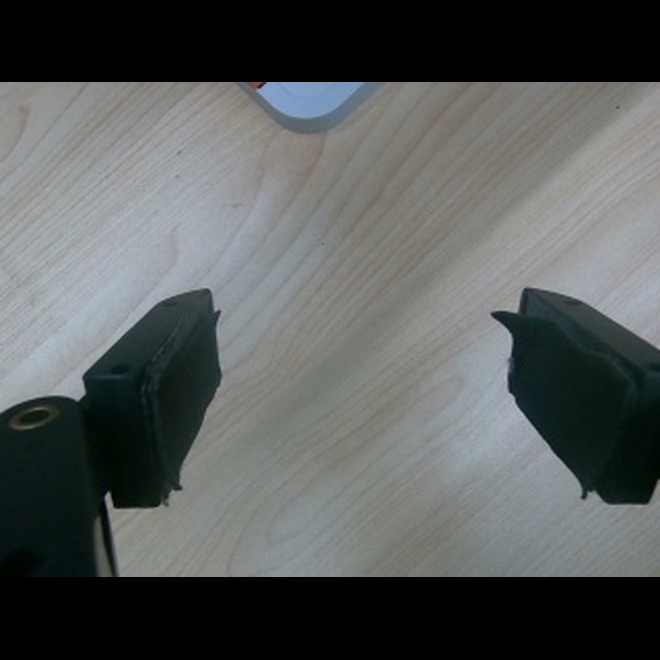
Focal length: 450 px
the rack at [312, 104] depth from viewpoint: 7.6 inches
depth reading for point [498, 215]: 7.6 inches
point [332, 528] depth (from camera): 7.2 inches
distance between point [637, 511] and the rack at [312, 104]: 8.5 inches
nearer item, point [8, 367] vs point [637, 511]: Point [637, 511]
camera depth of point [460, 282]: 7.5 inches
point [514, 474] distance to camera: 7.1 inches
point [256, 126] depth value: 8.0 inches
